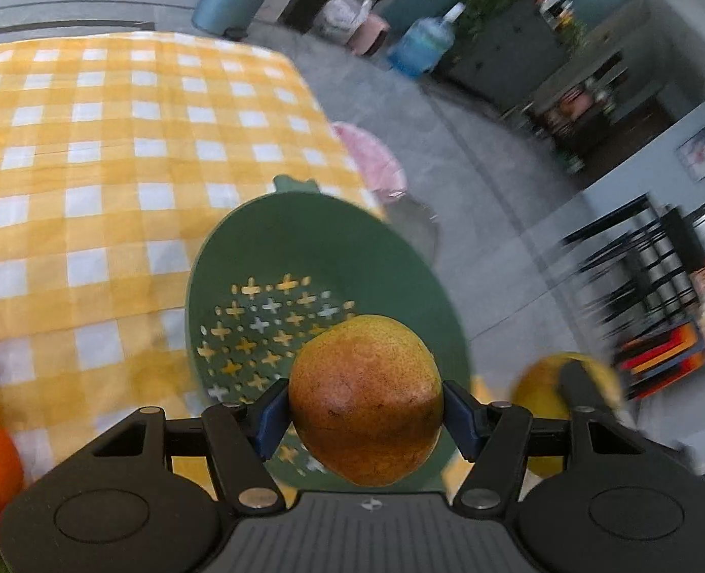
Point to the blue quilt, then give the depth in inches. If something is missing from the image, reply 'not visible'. not visible
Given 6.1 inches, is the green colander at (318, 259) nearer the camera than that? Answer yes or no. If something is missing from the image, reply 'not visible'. no
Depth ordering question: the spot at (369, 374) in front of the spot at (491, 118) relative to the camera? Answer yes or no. yes
